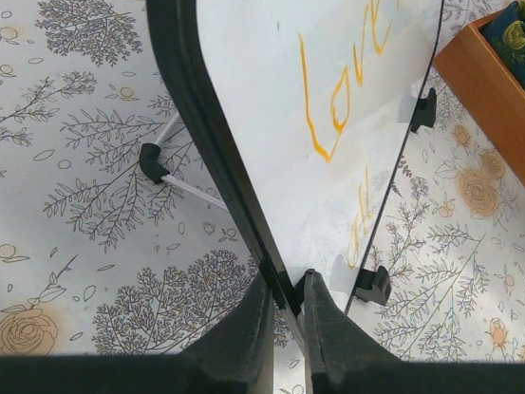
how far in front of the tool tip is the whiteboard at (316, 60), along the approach Looks like 2.5 cm.
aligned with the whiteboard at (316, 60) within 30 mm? No.
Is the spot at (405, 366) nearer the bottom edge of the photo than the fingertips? Yes.
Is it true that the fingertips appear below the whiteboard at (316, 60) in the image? Yes.
